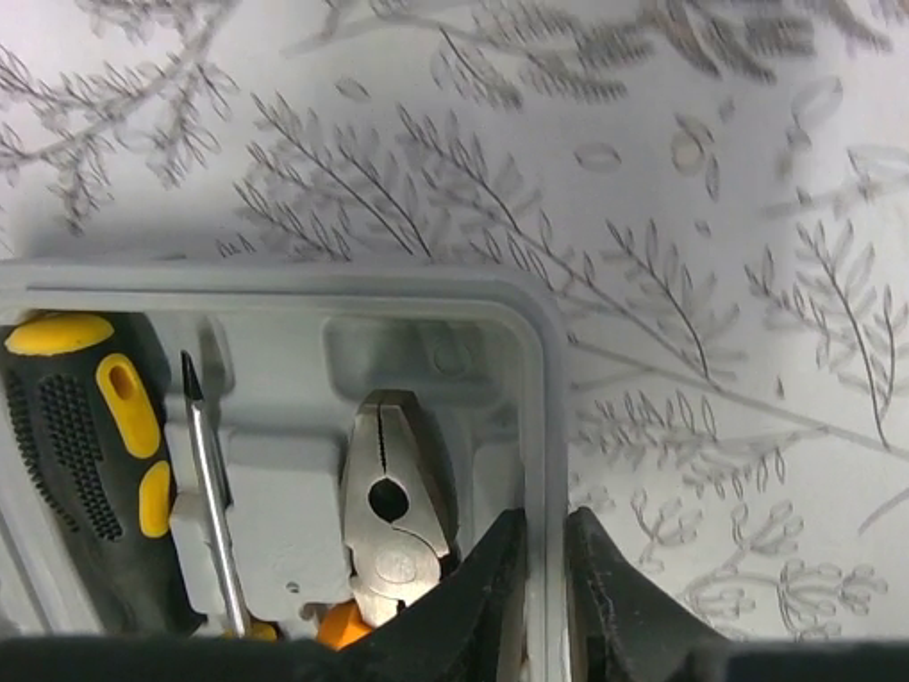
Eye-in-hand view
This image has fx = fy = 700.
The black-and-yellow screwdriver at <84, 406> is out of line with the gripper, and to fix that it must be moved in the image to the right.
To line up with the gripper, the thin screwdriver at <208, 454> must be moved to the right in this image.
